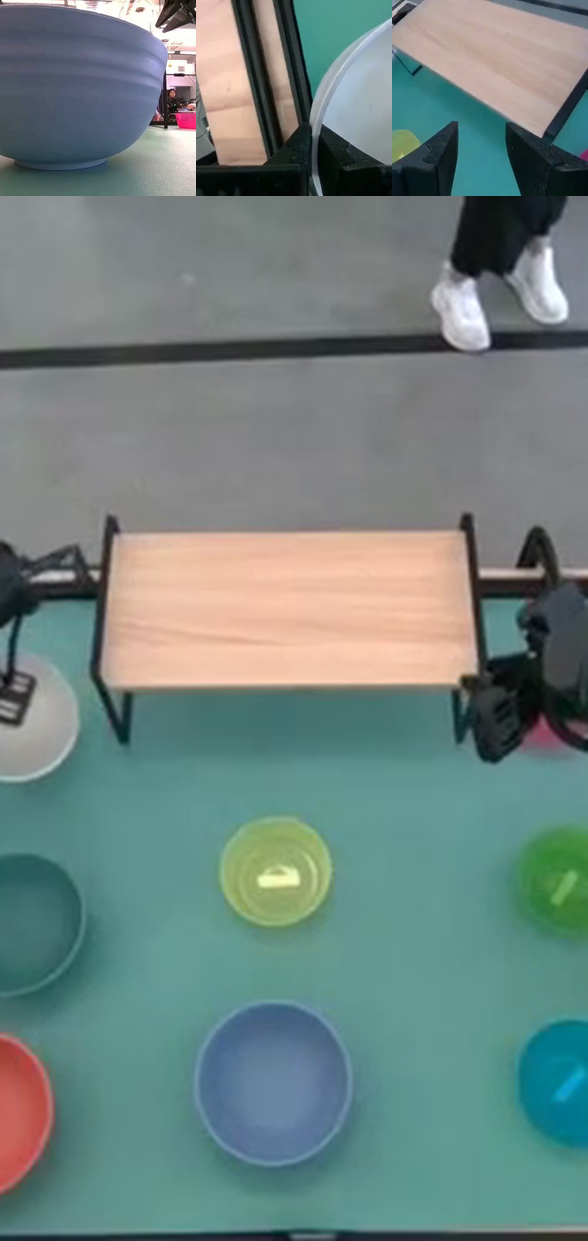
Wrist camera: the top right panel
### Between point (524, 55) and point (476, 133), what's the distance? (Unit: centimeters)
20.5 cm

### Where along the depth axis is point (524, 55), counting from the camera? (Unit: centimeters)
30.4 cm

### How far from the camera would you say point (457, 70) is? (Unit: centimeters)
30.8 cm

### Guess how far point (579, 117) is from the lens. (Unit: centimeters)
39.9 cm

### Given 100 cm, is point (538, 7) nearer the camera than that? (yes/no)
No

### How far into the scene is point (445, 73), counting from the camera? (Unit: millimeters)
308 mm

